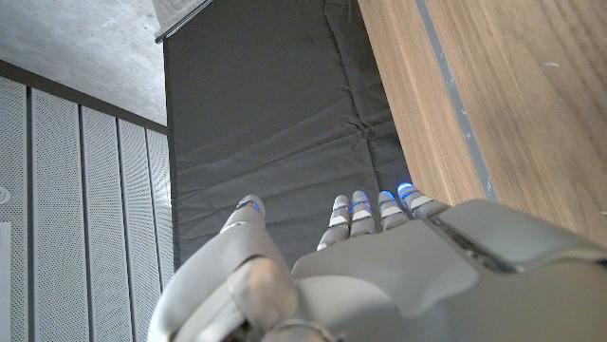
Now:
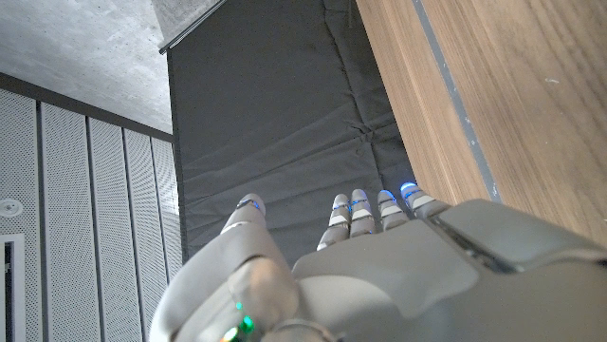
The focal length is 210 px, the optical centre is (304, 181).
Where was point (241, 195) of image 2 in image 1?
[236, 189]
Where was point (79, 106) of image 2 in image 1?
[71, 94]
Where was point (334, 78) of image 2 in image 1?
[332, 72]
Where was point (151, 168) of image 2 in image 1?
[145, 159]
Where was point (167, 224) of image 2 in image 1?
[160, 218]
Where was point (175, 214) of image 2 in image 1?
[168, 206]
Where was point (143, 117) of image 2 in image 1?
[138, 107]
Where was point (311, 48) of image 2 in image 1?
[309, 42]
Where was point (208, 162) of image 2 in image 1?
[202, 155]
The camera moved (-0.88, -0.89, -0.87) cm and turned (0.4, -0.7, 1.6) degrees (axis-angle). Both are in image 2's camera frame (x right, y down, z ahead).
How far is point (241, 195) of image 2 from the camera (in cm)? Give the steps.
Match in image 1: (236, 189)
Lens distortion: small
Without the rotation = (236, 189) rotated by (-0.4, 0.7, -1.6) degrees = (239, 192)
Disparity in y = 192 - 195 = -3 px, too small to triangulate
Depth ~ 77.4 cm
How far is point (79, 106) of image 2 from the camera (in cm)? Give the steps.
Match in image 1: (71, 94)
Lens distortion: small, but non-square pixels can throw off triangulation
Depth ~ 128.5 cm
